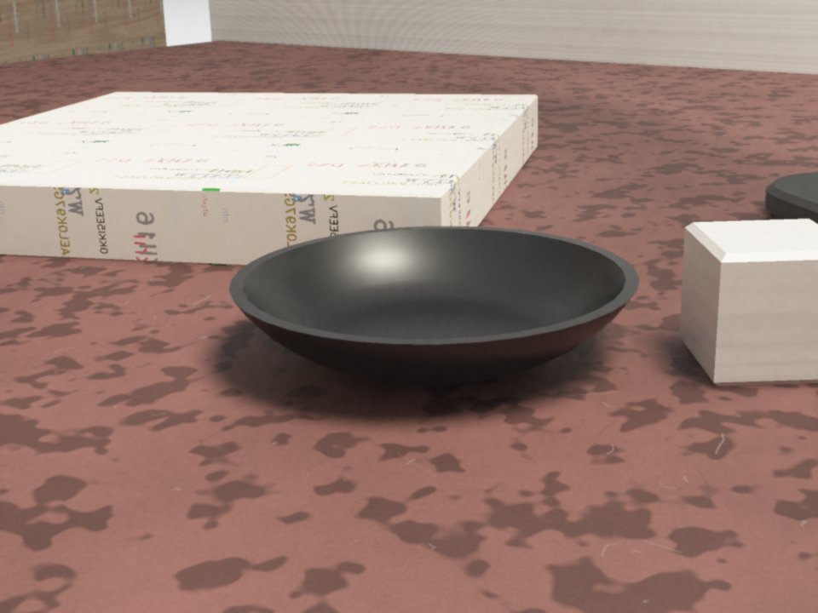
Question: Let me know whether point (346,260) is farther from the camera than 63 cm.
A. No
B. Yes
Answer: A

Question: Which of these two is further from the camera: the bowl @ (434,300), the box @ (250,171)?
A. the bowl
B. the box
Answer: B

Question: What distance separates the cube @ (751,300) from the bowl @ (434,300)?
A. 4.4 cm
B. 16.3 cm
C. 31.6 cm
D. 8.4 cm
Answer: D

Question: From the camera, how far is the cube @ (751,300)?
A. 51.1 cm
B. 10.7 cm
C. 23.4 cm
D. 4.9 cm
Answer: C

Question: How far is point (73,246) beyond point (355,405) as seen from the camera?
A. 29.6 cm
B. 18.3 cm
C. 11.3 cm
D. 47.8 cm
Answer: C

